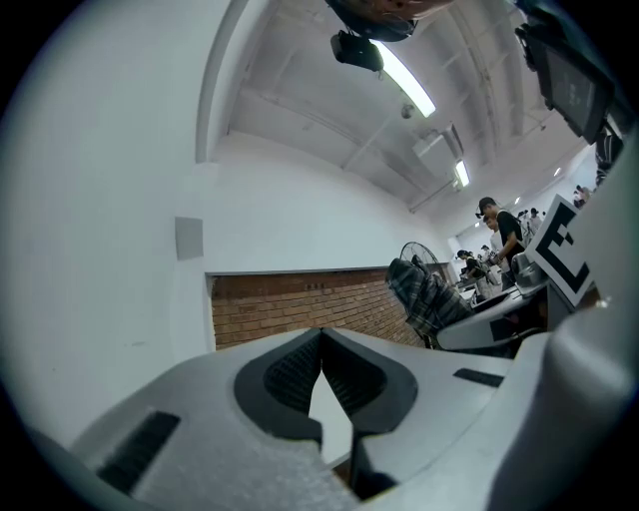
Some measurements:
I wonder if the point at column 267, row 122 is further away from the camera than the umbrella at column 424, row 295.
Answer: yes
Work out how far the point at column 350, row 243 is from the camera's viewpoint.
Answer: 155.0 cm
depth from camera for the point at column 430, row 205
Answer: 379.8 cm
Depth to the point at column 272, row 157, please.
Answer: 145.7 cm
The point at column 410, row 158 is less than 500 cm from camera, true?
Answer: yes
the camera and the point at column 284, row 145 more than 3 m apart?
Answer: no
